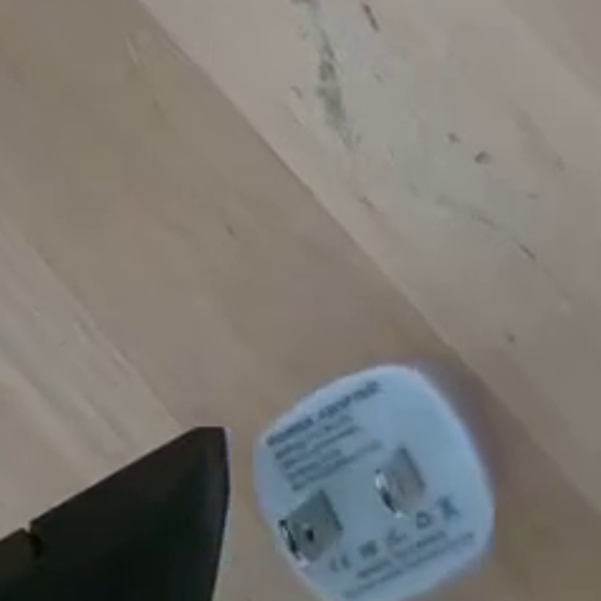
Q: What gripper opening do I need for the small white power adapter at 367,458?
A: 3.0 cm
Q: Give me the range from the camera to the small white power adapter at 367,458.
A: 10.9 cm
